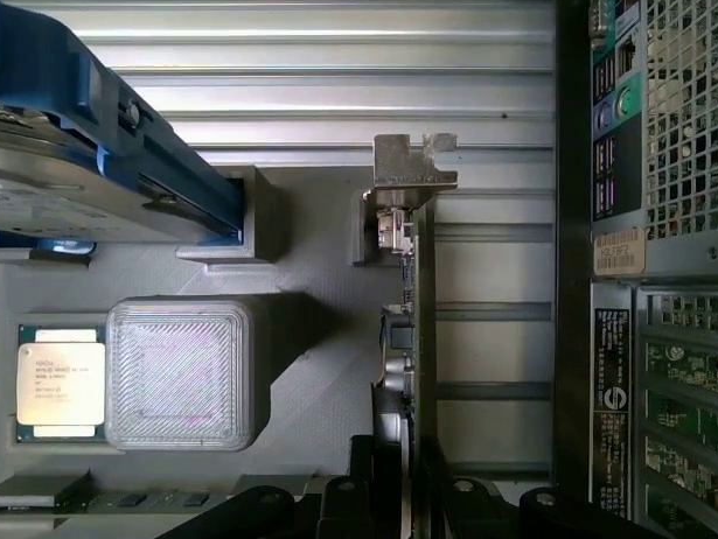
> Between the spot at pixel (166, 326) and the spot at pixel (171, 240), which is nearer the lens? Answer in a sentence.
For the spot at pixel (171, 240) versus the spot at pixel (166, 326), closer to the camera is the spot at pixel (166, 326).
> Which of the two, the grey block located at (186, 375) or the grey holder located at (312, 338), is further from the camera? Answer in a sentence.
Between the grey block located at (186, 375) and the grey holder located at (312, 338), the object deeper in the scene is the grey holder.
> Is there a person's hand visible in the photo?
No
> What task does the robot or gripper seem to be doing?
Handling a computer expansion card
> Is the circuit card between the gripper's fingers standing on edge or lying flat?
Standing on edge
